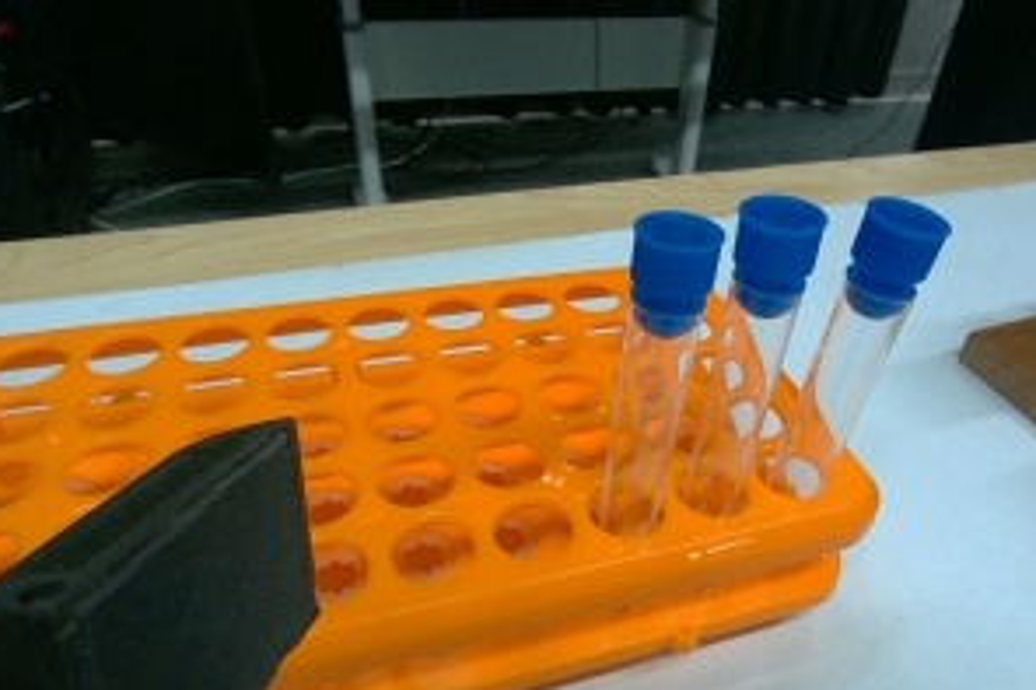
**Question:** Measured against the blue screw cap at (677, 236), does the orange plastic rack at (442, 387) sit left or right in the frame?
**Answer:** left

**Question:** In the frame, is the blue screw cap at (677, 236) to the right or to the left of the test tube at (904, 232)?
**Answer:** left

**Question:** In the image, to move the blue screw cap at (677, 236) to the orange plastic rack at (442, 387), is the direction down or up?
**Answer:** down

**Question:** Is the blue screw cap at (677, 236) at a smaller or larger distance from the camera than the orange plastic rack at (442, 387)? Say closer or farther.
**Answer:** closer

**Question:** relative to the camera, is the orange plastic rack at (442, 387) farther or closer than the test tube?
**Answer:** farther

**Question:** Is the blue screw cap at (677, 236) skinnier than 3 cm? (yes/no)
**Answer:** yes

